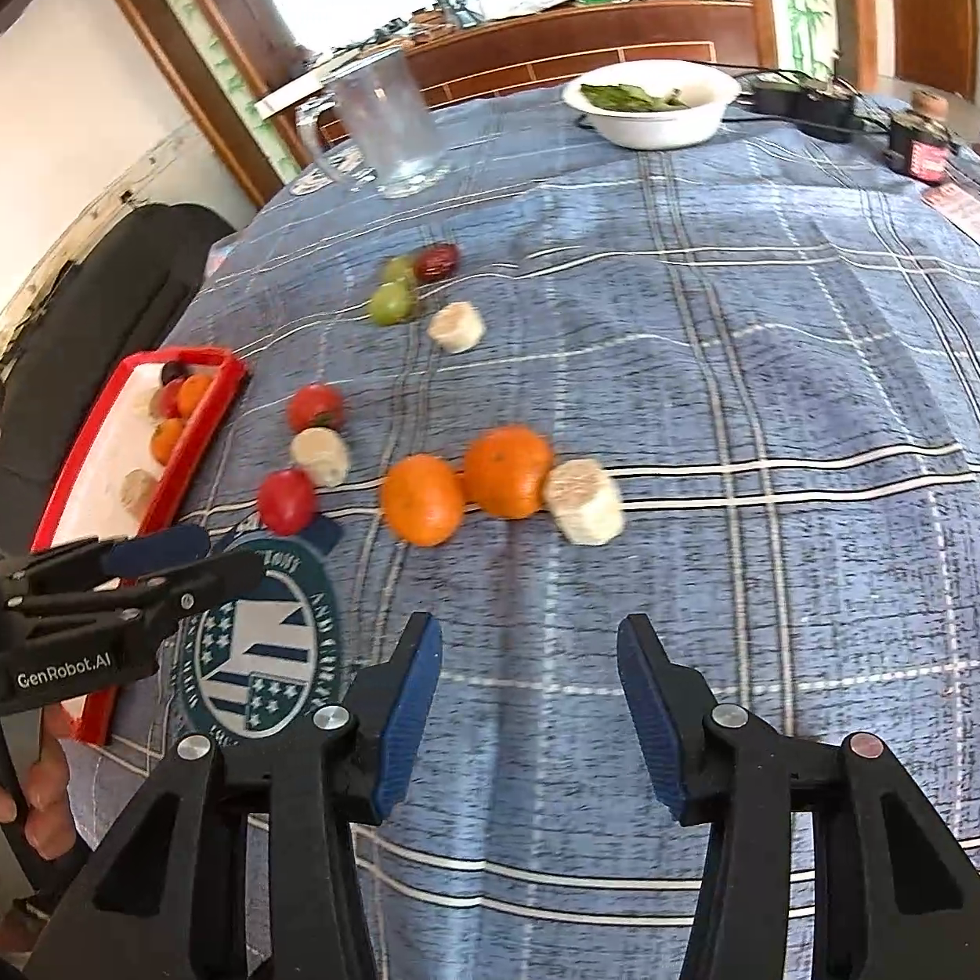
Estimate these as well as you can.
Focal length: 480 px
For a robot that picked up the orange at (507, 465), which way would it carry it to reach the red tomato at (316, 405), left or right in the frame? left
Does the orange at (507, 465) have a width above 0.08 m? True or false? false
